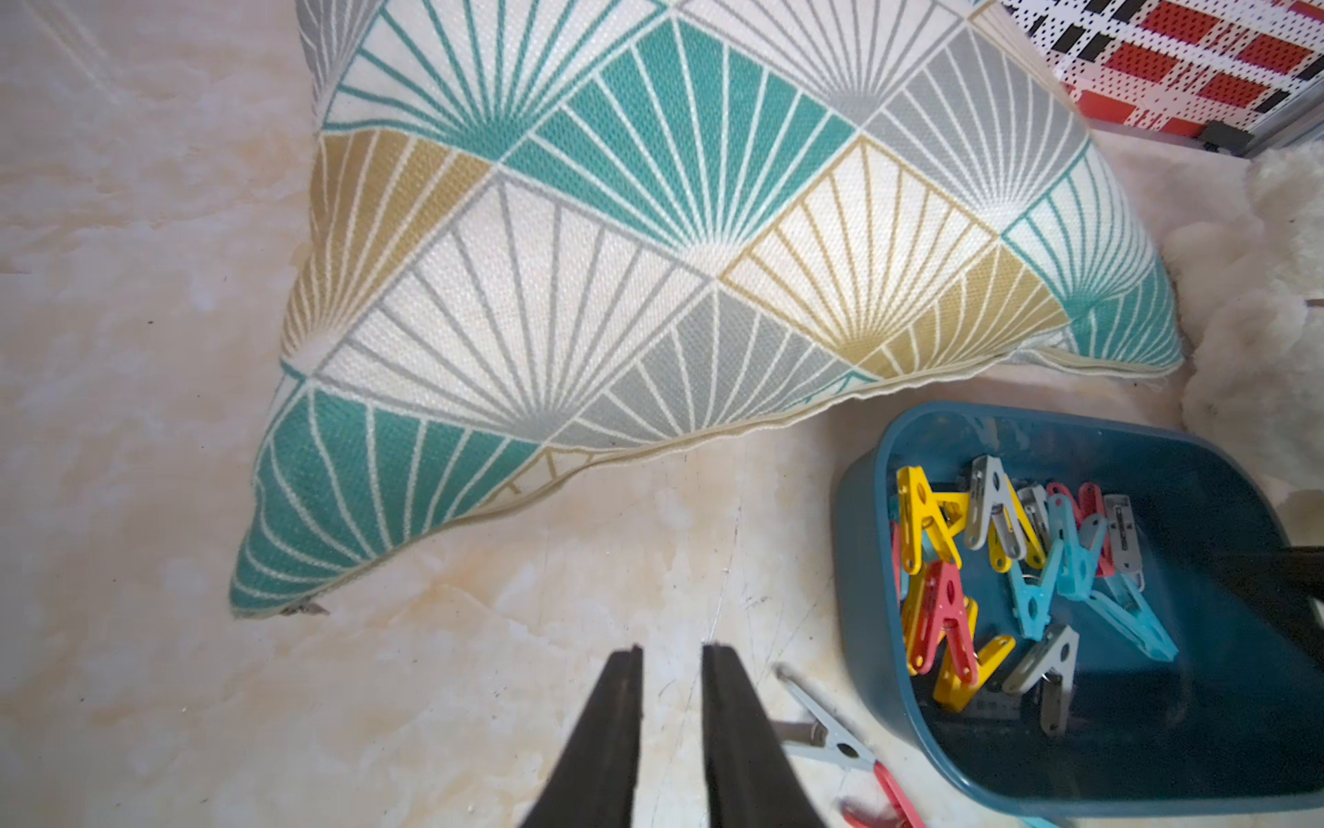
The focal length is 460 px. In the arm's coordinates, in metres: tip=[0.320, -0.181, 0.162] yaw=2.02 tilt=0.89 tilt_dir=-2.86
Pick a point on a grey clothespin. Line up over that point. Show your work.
Grey clothespin: at (847, 747)
Spot straight below the gripper: (607, 641)
Offset right in the image: about 0.119 m
Offset up in the image: about -0.045 m
Image right, in the arm's axes = (cos(yaw), sin(yaw)) = (cos(2.02), sin(2.02)) = (-0.434, 0.901)
Image up, in the arm's axes = (-sin(yaw), cos(yaw)) = (-0.901, -0.434)
Move = offset right * image right + offset up * image up = 0.119 * (-0.434, 0.901) + (-0.045) * (-0.901, -0.434) = (-0.011, 0.127) m
Goal = tip + move = (0.320, -0.181) + (-0.011, 0.127) = (0.309, -0.054) m
Length of the move = sqrt((-0.011)^2 + 0.127^2) = 0.127 m
Lined up already (within 0.02 m)? 0.127 >= 0.02, so no
